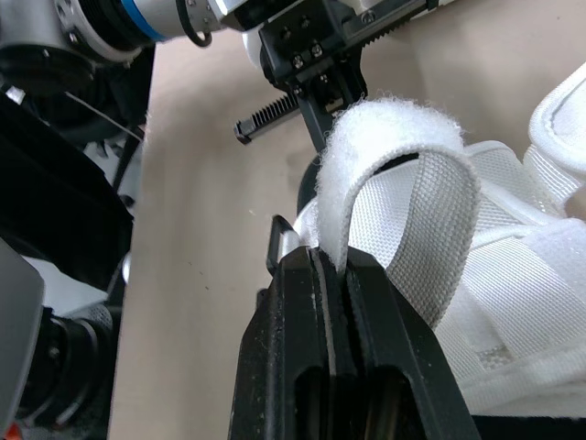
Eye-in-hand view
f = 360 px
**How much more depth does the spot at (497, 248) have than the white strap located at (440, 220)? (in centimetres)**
approximately 2.9 centimeters

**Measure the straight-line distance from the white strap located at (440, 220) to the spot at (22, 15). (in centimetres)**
approximately 28.2 centimeters

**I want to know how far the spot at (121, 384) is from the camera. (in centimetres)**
approximately 22.9 centimeters

